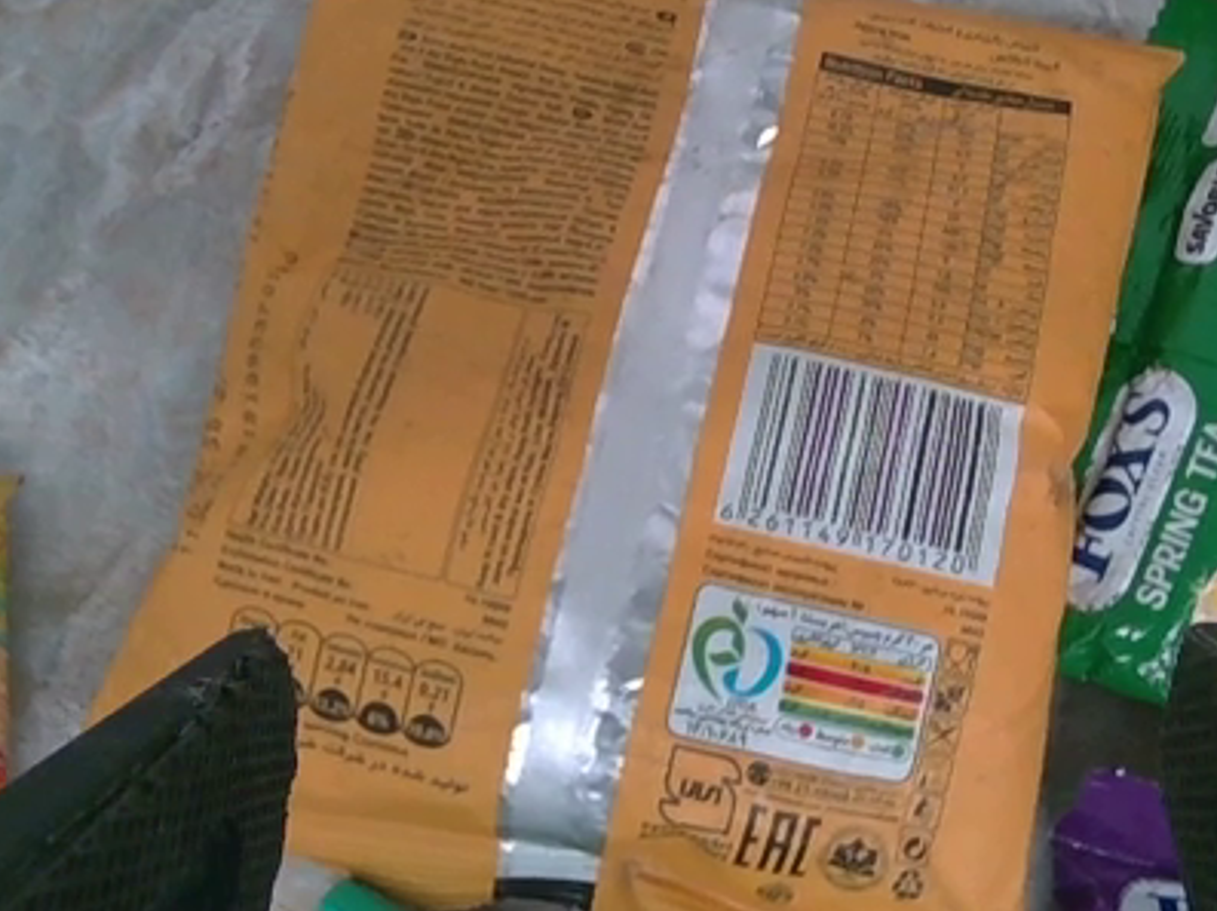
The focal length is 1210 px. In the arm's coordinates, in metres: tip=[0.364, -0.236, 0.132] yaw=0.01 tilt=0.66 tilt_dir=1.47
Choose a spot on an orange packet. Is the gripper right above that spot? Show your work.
Orange packet: pixel (654, 446)
Where the gripper would land: (680, 596)
Gap right in the image ≈ -0.004 m
Gap up in the image ≈ 0.023 m
Image right, in the arm's axes = (cos(yaw), sin(yaw)) = (cos(0.01), sin(0.01)) = (1.000, 0.010)
Image up, in the arm's axes = (-sin(yaw), cos(yaw)) = (-0.010, 1.000)
Move = gap right × image right + gap up × image up = -0.004 × (1.000, 0.010) + 0.023 × (-0.010, 1.000) = (-0.004, 0.023) m
Target = tip + move = (0.364, -0.236) + (-0.004, 0.023) = (0.360, -0.213) m
Length of the move = √((-0.004)² + 0.023²) = 0.023 m
Lined up (within 0.02 m)? 0.023 ≥ 0.02, so no
